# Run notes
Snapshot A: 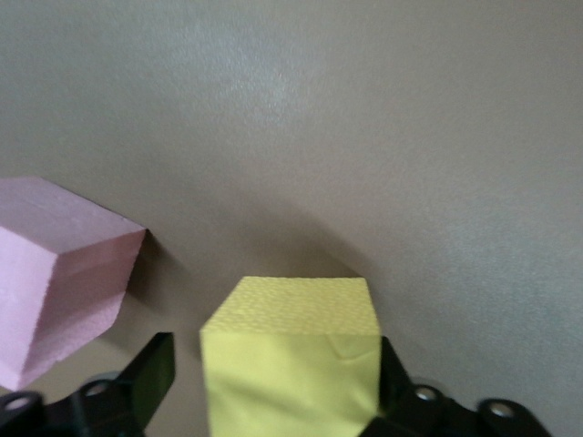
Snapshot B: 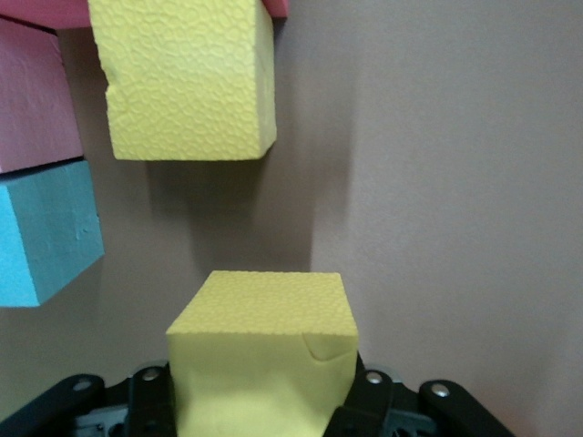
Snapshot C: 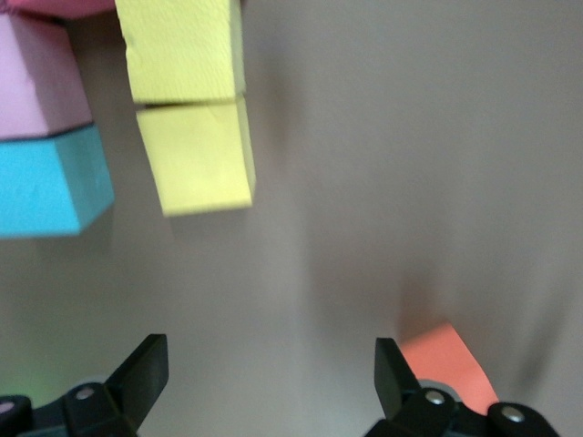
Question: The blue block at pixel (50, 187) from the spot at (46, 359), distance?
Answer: About 8.6 inches

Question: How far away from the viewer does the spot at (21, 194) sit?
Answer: About 8.5 inches

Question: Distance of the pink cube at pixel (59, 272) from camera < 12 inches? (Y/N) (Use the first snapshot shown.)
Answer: Y

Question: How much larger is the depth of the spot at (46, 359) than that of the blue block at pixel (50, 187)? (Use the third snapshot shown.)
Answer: About 4.9 inches

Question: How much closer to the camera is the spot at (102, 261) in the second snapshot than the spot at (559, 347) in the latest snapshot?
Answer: 6.0 inches

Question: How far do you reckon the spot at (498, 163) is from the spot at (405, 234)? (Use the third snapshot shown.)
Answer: About 3.7 inches

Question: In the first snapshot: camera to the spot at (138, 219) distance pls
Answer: About 7.1 inches

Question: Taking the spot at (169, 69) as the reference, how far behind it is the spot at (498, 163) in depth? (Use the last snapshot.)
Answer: About 3.7 inches

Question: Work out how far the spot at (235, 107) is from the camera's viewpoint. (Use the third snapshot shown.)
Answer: About 7.9 inches

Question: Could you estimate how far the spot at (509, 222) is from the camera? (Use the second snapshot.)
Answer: About 8.0 inches

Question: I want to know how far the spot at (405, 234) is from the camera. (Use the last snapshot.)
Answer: About 12.1 inches

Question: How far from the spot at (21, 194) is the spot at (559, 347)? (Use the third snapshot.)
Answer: About 19.6 inches

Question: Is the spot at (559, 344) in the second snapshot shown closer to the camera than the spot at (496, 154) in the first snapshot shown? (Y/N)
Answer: N

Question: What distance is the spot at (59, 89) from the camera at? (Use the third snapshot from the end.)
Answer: About 6.8 inches

